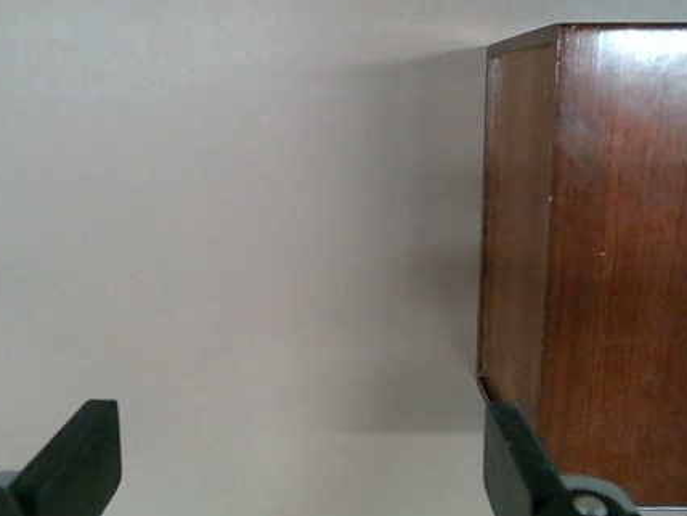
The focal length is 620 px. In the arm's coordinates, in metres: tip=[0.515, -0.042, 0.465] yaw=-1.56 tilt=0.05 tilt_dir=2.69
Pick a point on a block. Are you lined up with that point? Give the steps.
Block: pixel (665, 320)
Spot straight below the gripper: (340, 200)
Gap right in the image ~ 0.227 m
Gap up in the image ~ -0.060 m
Image right, in the arm's axes = (cos(yaw), sin(yaw)) = (cos(-1.56), sin(-1.56)) = (0.011, -1.000)
Image up, in the arm's axes = (-sin(yaw), cos(yaw)) = (1.000, 0.011)
Move = gap right * image right + gap up * image up = 0.227 * (0.011, -1.000) + (-0.060) * (1.000, 0.011) = (-0.058, -0.228) m
Target = tip + move = (0.515, -0.042) + (-0.058, -0.228) = (0.457, -0.270) m
Distance to move = sqrt((-0.058)**2 + (-0.228)**2) = 0.235 m
Lined up (within 0.02 m)? 0.235 >= 0.02, so no
